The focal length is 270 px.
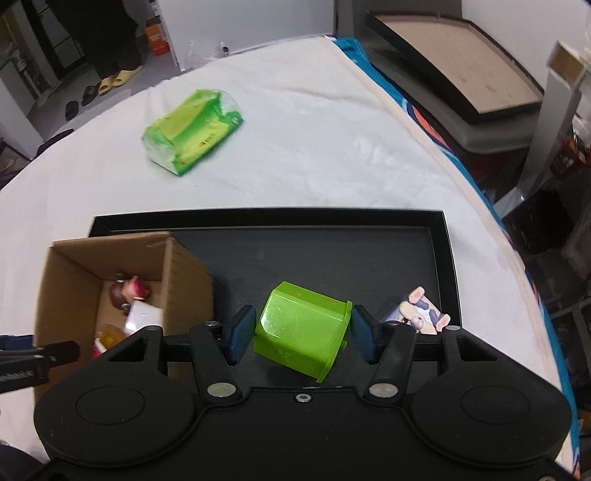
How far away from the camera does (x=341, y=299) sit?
0.847 ft

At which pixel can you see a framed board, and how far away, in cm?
(454, 67), 43.5 cm

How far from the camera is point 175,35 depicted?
0.965 metres

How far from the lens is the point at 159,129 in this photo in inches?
12.36

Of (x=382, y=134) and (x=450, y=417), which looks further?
(x=382, y=134)

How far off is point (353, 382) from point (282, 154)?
282 mm

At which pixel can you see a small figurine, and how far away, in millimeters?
(421, 315), 211 millimeters

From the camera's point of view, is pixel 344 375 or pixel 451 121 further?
pixel 451 121

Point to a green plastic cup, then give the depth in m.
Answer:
(296, 326), 0.130 m

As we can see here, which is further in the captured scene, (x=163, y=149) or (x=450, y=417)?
(x=163, y=149)

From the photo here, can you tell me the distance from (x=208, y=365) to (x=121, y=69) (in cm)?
213.1

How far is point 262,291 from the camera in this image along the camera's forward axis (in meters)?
0.264

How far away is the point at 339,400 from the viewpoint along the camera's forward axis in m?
0.054

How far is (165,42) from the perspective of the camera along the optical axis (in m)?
1.362

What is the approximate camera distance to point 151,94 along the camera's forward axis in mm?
447

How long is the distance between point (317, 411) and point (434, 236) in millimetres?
266

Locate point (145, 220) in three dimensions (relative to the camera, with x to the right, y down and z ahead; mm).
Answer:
(-182, -27, 280)

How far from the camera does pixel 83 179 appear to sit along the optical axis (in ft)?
1.183

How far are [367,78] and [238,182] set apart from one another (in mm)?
293

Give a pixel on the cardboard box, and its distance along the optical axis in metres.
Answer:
[185, 274], 0.192 metres

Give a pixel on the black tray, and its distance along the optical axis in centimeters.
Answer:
[266,217], 27.6 centimeters

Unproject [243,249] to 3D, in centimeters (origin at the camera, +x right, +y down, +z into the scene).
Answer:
(-6.2, 0.5, 28.2)
